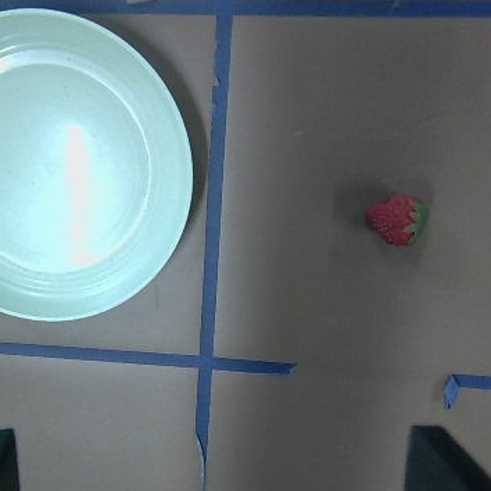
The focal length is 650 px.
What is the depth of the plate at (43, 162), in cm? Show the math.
Physical size ≈ 19.6 cm
Edges: (42, 10), (42, 319)
Apparent size = 319 − 10 = 309 px
Depth = focal length × physical size ÷ apparent size = 650 × 19.6 ÷ 309 = 41.2 cm
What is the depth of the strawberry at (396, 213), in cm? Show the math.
Physical size ≈ 3.1 cm
Edges: (384, 201), (418, 236)
Apparent size = √((418 − 384)² + (236 − 201)²) = 49 px
Depth = focal length × physical size ÷ apparent size = 650 × 3.1 ÷ 49 = 41.1 cm
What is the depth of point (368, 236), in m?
0.421
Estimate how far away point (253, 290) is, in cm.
44.2
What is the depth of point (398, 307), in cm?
43.2
